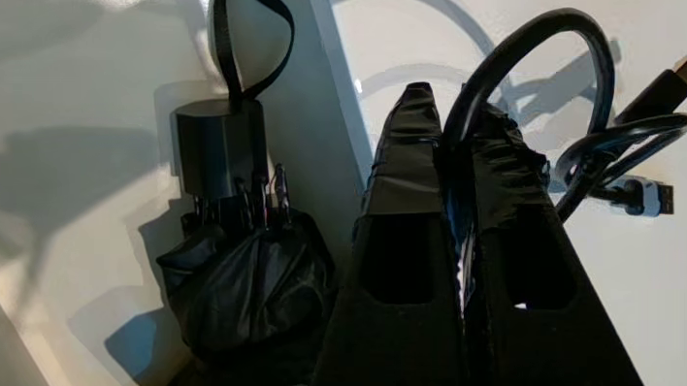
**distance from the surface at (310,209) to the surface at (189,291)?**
It's about 72 millimetres.

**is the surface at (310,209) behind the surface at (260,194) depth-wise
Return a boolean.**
True

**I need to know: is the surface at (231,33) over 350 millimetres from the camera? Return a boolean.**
False

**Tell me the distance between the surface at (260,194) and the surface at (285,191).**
Estimated: 14 millimetres.

